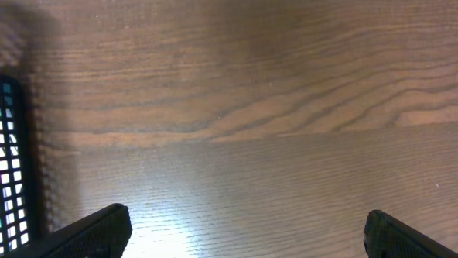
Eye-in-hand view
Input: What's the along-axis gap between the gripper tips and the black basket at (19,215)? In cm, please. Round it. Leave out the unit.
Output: 11
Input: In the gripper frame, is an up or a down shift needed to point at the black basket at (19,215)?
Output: down
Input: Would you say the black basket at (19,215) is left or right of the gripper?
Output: left
